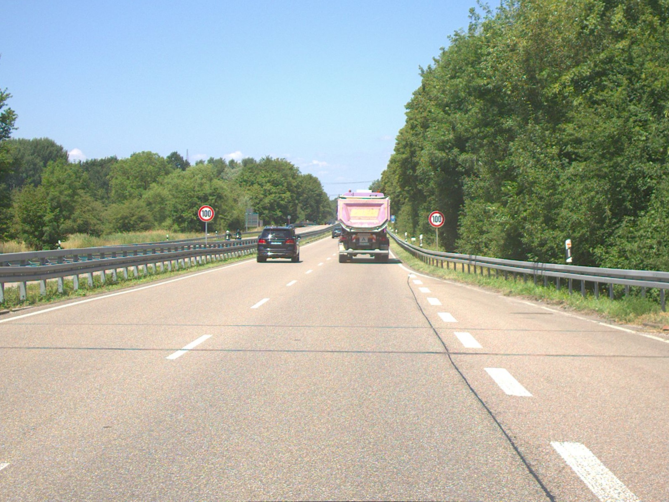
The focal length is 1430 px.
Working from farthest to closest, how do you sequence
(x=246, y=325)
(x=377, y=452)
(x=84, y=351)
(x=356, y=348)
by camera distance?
(x=246, y=325) → (x=356, y=348) → (x=84, y=351) → (x=377, y=452)

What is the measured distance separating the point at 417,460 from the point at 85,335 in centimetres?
1186

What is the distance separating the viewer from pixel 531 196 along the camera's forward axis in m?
46.5

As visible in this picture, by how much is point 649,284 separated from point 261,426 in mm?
17740

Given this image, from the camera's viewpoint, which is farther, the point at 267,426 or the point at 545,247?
the point at 545,247

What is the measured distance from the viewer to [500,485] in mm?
8882

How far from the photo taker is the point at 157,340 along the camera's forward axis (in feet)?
66.4

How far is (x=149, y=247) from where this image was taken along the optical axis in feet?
153

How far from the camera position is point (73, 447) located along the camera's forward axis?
10.2m

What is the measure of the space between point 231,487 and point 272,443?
197cm

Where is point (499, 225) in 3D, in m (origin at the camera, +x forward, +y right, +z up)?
(55.62, 6.42, 1.00)

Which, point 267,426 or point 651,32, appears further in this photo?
point 651,32

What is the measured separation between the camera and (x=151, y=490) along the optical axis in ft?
27.7

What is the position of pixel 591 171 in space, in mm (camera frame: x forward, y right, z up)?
(38875, 6981, 2146)

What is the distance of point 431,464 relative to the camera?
9.60 metres

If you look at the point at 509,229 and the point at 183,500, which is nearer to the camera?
the point at 183,500

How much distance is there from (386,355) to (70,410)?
6.79 metres

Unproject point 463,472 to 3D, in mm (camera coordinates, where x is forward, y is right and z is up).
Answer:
(9228, 832, -1417)

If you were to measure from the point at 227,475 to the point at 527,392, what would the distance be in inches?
223

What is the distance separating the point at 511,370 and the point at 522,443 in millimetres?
5983

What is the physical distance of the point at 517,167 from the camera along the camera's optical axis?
148 ft

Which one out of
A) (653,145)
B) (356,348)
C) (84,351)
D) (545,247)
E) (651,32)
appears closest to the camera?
(84,351)

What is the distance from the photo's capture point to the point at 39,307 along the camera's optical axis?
1109 inches
